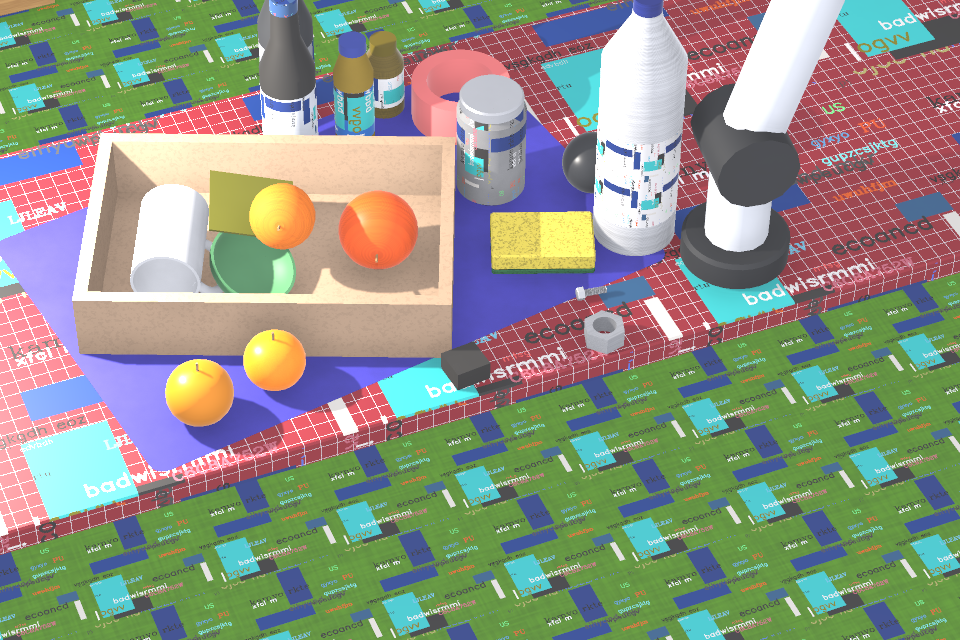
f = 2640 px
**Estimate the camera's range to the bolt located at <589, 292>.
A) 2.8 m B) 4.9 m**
A

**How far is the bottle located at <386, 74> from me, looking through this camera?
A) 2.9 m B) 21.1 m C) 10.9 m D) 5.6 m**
A

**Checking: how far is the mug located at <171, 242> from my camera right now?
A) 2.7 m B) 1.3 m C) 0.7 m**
A

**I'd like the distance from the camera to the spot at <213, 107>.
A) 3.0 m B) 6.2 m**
A

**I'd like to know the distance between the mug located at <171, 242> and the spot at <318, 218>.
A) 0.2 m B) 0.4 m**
A

